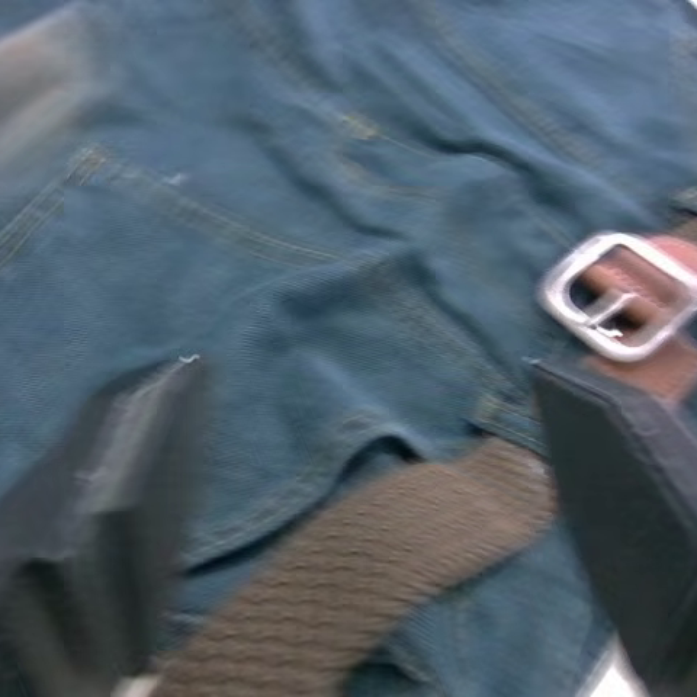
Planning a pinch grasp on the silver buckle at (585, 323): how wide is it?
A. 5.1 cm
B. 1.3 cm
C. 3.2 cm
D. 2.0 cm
A.
